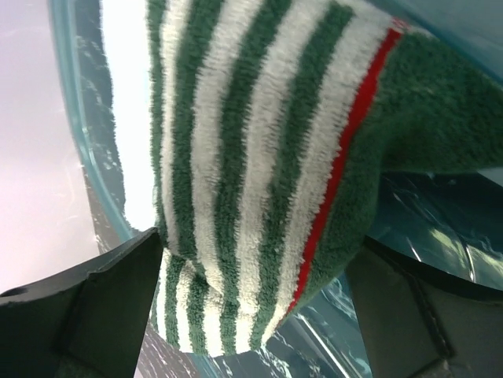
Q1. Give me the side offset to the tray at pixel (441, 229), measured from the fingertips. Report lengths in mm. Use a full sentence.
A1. The left-right offset of the tray at pixel (441, 229) with respect to the end effector is 86 millimetres right.

